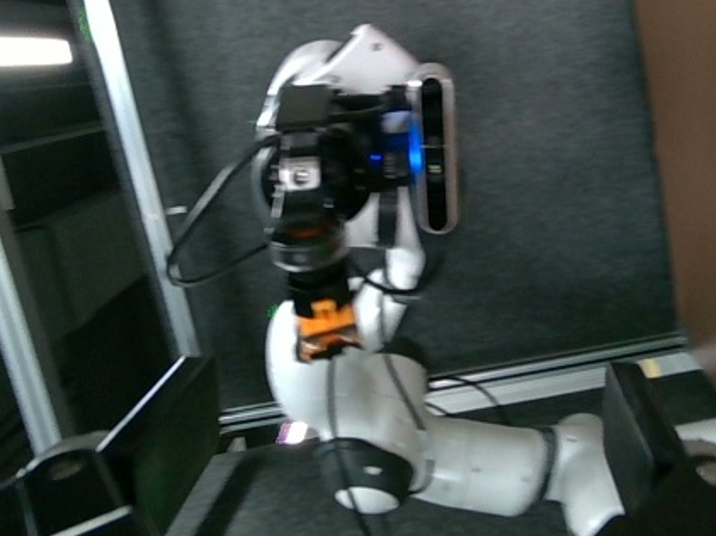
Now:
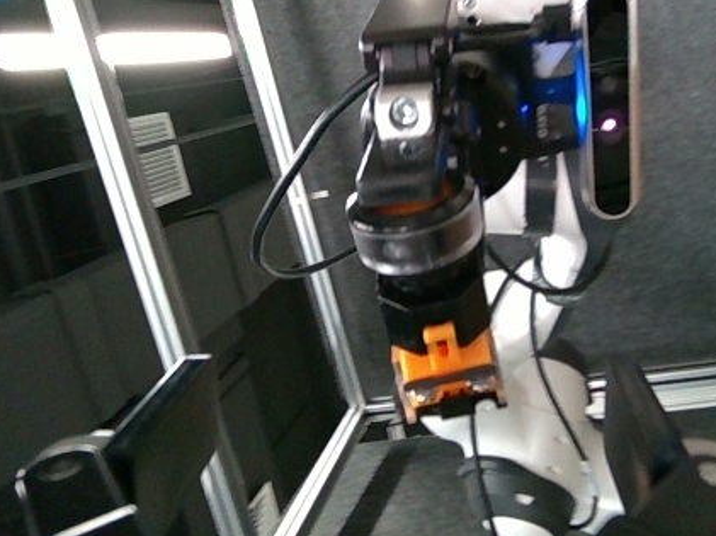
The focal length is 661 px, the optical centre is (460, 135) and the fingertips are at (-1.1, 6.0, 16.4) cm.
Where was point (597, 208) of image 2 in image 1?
[428, 226]
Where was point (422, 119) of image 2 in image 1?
[313, 179]
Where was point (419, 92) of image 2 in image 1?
[311, 162]
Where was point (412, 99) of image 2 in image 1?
[306, 166]
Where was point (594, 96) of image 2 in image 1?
[425, 148]
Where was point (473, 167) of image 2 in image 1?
[340, 202]
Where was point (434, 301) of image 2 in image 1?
[321, 287]
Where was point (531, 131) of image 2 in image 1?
[380, 173]
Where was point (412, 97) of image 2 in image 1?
[306, 165]
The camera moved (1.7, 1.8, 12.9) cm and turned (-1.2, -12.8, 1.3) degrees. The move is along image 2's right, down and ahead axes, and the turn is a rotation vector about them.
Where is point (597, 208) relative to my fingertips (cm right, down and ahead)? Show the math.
In image 1: (428, 226)
Lens distortion: small, but the shift is too small to rely on once the turn is undone
Depth ≈ 33.4 cm
Right of the camera = (x - centre x) × depth / focal length = (597 - 460) × 33.4 / 661 = 6.9 cm
Down from the camera = (y - centre y) × depth / focal length = (208 - 135) × 33.4 / 661 = 3.7 cm
Offset = (right, down, depth) - fingertips = (6.9, 3.7, 33.4) - (-1.1, 6.0, 16.4) = (8.0, -2.3, 17.0) cm
Between the fingers? no
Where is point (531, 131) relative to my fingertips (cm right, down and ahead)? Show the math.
In image 1: (380, 173)
Lens distortion: small
With the camera's turn undone = (380, 173) rotated by (1.2, 12.8, -1.3) degrees = (529, 159)
Shift in y = 159 - 131 = 28 px
Pixels from centre = 159 - 135 = 24 px
Depth = (focal length × move down - pixels from centre × move ahead) / shift = (661 × 1.8 - 24 × 12.9) / 28 = (1189.8 - 309.6) / 28 = 880.2 / 28 = 31.4 cm
Right of the camera = (x - centre x) × depth / focal length = (531 - 460) × 31.4 / 661 = 3.4 cm
Down from the camera = (y - centre y) × depth / focal length = (131 - 135) × 31.4 / 661 = -0.2 cm
Offset = (right, down, depth) - fingertips = (3.4, -0.2, 31.4) - (-1.1, 6.0, 16.4) = (4.5, -6.2, 15.0) cm
Between the fingers? no
